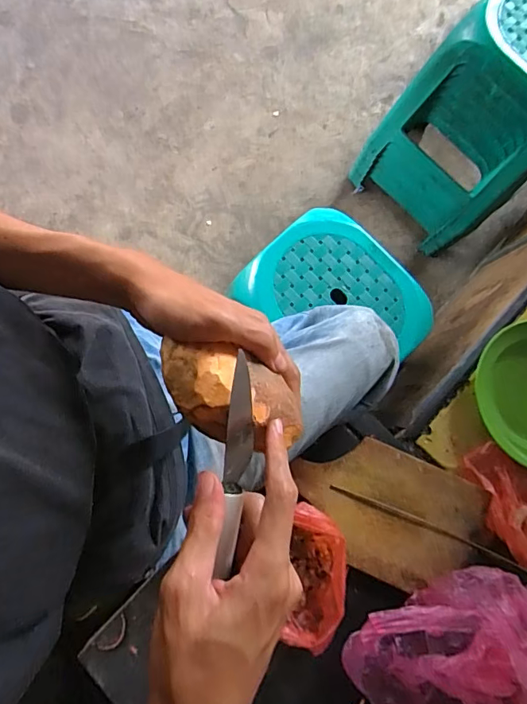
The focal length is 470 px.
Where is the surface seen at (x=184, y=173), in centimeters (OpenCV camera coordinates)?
(-26.8, -61.2, 151.5)

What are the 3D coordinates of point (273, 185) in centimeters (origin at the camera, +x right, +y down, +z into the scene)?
(3.3, -56.4, 151.8)

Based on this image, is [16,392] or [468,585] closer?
[16,392]

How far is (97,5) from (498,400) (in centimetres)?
184.3

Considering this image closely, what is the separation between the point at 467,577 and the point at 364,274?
47.1 cm

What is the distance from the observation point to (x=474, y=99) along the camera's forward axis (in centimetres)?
96.6

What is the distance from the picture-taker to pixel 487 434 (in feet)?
2.392

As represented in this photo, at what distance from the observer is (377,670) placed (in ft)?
2.095

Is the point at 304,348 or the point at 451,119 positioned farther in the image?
the point at 451,119

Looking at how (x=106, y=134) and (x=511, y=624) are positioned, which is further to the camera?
(x=106, y=134)

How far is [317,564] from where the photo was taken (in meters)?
0.652

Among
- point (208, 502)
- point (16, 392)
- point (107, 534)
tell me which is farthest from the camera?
point (107, 534)

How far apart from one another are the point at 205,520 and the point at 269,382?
9.4 cm

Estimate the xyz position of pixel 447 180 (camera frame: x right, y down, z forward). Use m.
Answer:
(0.482, -0.459, 1.209)

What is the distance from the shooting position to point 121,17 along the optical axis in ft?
5.064

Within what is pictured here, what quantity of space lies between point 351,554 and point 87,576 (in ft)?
1.233

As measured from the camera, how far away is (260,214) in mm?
1505

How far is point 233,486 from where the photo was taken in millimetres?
319

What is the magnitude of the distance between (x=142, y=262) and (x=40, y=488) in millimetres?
165

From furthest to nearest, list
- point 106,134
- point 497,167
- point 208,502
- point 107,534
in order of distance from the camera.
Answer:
point 106,134 > point 497,167 > point 107,534 > point 208,502

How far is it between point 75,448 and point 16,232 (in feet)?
0.545

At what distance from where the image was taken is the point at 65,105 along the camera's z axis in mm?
1517

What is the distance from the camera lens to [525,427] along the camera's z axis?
0.717 metres
